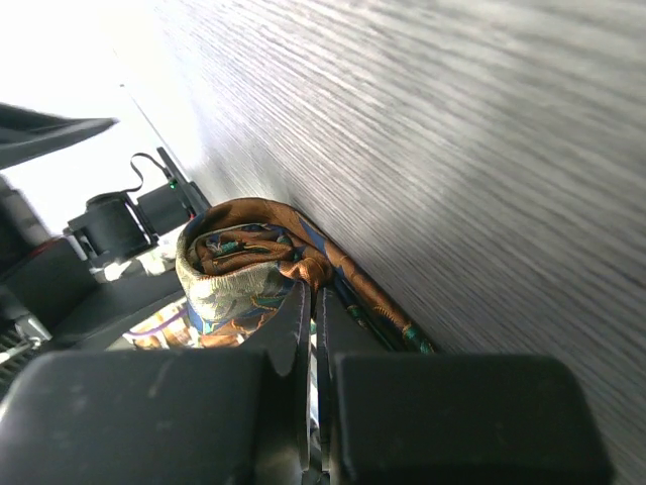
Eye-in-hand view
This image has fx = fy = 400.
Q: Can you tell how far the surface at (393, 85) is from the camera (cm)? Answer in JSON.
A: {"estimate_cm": 6.9}
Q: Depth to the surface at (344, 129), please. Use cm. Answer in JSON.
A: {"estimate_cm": 9.2}
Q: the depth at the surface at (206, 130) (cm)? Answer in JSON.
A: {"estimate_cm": 23.7}
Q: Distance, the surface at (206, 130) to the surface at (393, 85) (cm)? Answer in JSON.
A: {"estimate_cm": 19.1}
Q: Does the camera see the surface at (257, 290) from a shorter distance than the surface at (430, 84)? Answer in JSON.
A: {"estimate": false}
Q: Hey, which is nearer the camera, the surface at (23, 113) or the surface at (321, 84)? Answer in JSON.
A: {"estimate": "surface at (321, 84)"}
